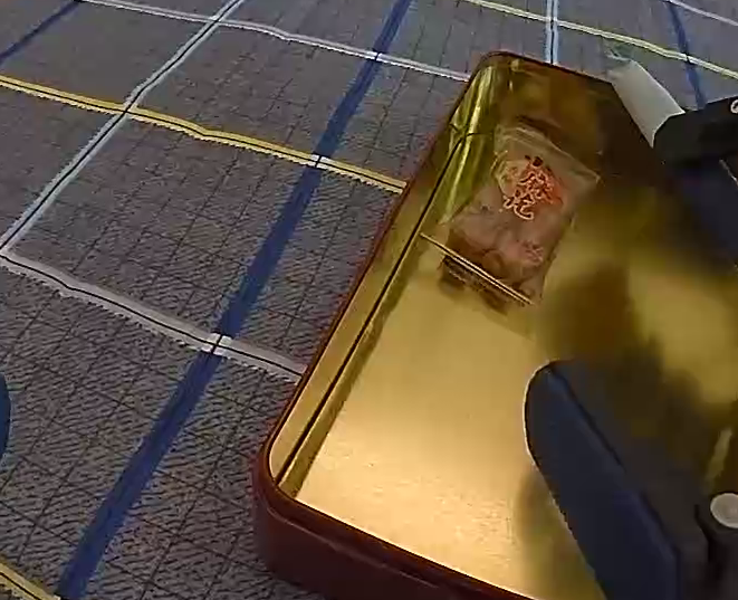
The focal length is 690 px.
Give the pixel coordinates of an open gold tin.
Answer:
(363, 302)

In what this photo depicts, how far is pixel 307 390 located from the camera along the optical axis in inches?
6.99

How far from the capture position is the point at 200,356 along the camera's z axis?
235 millimetres

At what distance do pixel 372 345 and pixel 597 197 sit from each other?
14.4 cm

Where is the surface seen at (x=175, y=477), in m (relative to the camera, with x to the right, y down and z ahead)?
(-0.058, 0.057, 0.204)

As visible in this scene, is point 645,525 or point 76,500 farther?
point 76,500

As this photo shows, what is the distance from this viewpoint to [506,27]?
0.425 metres

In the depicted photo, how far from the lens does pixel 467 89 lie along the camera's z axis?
275 millimetres

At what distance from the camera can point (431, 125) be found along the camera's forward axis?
1.118 feet

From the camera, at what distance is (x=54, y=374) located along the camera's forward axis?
22.0 cm

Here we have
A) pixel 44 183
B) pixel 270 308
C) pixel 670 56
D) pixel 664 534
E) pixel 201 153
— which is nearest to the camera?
pixel 664 534

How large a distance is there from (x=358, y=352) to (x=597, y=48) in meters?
0.301

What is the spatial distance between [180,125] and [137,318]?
0.397 ft

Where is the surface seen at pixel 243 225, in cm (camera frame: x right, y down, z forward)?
(-5.2, -3.1, 28.0)

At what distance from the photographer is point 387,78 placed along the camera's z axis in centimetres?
36.6

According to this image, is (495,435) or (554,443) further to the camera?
(495,435)

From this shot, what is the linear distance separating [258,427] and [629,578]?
0.513ft

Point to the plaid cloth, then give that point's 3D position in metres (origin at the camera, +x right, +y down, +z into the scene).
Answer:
(106, 201), at (-0.112, -0.041, 0.278)

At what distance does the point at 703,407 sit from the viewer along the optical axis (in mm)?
244
